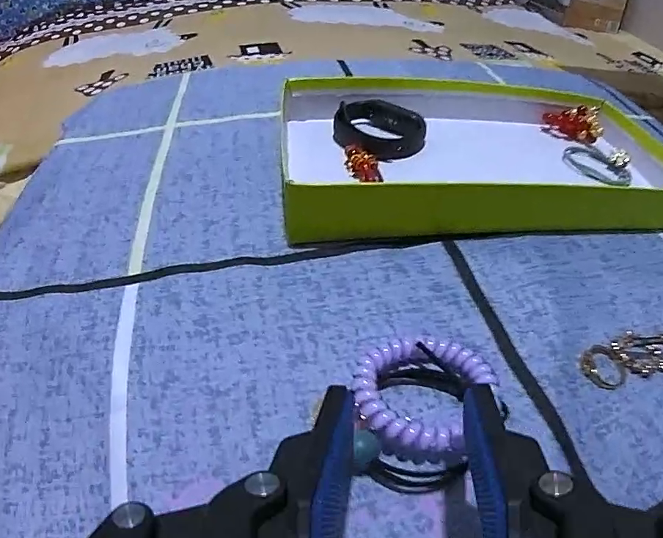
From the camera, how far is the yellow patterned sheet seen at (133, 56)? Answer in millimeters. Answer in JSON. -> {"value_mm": 690}
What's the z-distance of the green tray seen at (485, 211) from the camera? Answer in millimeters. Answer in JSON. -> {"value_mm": 216}
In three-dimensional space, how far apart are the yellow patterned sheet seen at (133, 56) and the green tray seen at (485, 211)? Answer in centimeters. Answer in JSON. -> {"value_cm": 73.5}
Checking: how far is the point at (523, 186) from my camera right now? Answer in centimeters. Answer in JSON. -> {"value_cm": 20.8}
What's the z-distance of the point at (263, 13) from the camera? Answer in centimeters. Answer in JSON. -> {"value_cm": 91.3}
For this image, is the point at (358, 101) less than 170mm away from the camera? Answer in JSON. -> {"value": false}
